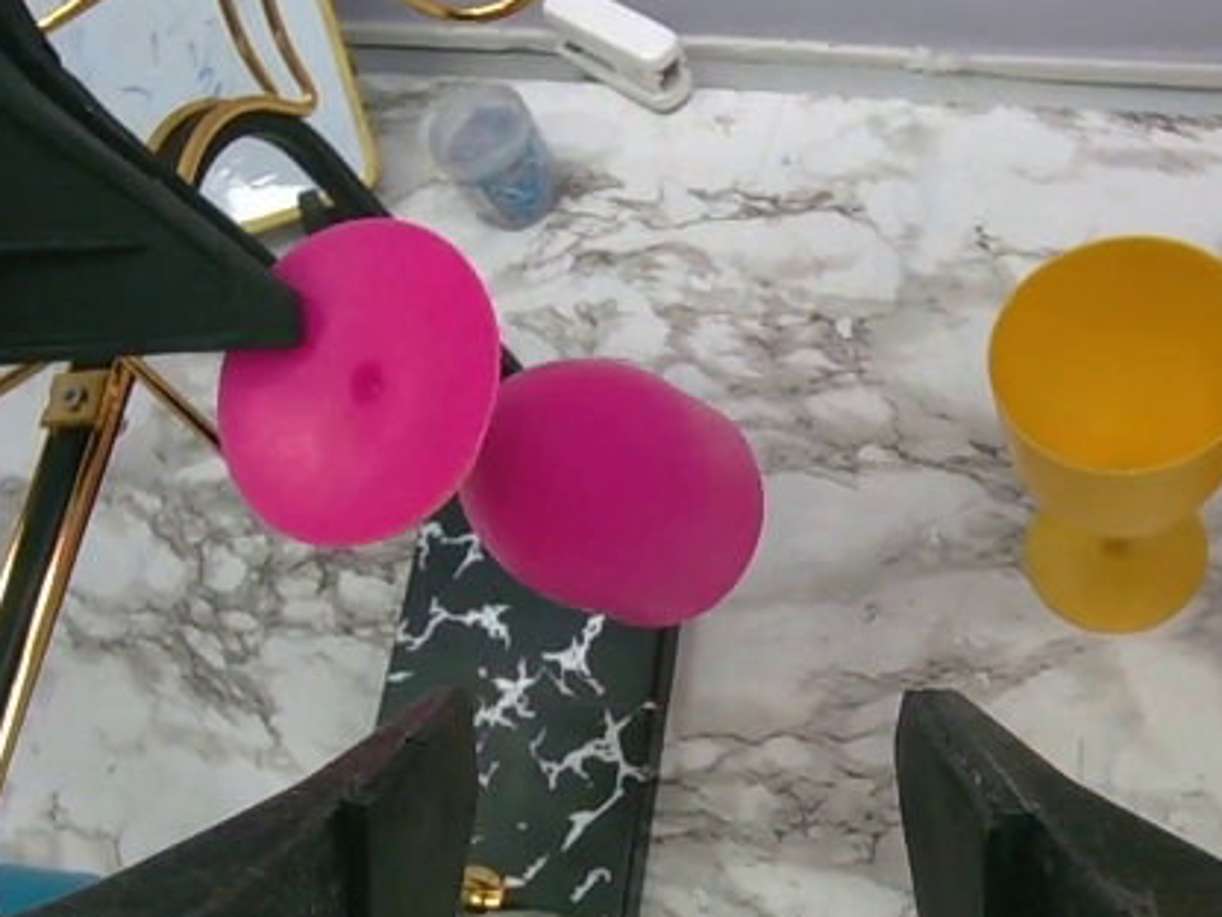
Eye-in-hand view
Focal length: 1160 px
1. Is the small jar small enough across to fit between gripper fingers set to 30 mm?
No
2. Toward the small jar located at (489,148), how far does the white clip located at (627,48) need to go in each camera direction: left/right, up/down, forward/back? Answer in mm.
73 to the left, 62 down, 16 back
